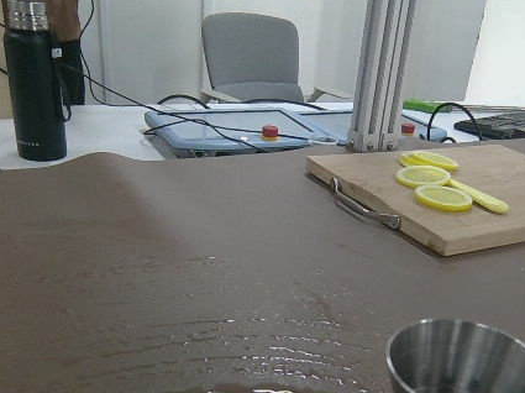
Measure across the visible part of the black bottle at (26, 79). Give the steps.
Actual size ≈ 6.9 cm
Edge pixels: (9, 81), (58, 76)
Size in the image = √((58 − 9)² + (81 − 76)²) = 49 px
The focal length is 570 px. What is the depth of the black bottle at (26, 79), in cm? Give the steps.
Distance = focal length × actual size / size in the image = 570 × 6.9 / 49 = 80.3 cm
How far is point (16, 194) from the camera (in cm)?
51.1
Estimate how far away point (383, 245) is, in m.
0.512
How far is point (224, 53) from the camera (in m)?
2.155
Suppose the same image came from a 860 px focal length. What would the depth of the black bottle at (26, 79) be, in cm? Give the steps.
Distance = focal length × actual size / size in the image = 860 × 6.9 / 49 = 121.1 cm
